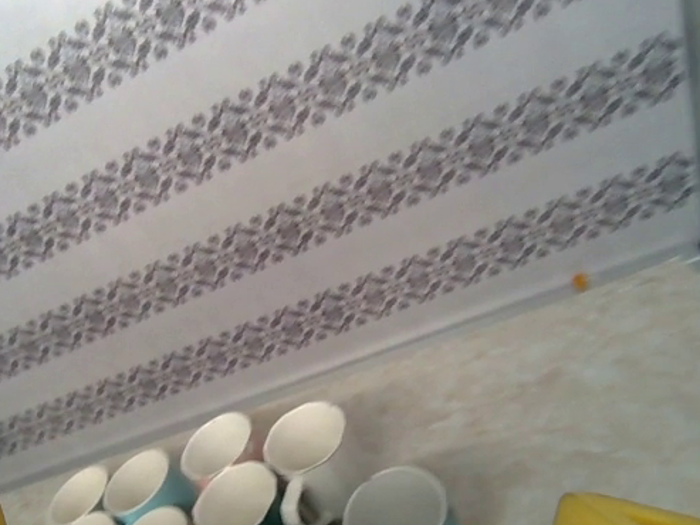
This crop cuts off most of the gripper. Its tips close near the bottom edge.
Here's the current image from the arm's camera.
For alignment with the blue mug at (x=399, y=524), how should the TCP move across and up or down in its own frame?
10.5 cm right / 29.2 cm down.
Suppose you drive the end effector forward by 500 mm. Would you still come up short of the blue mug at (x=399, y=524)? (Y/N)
N.
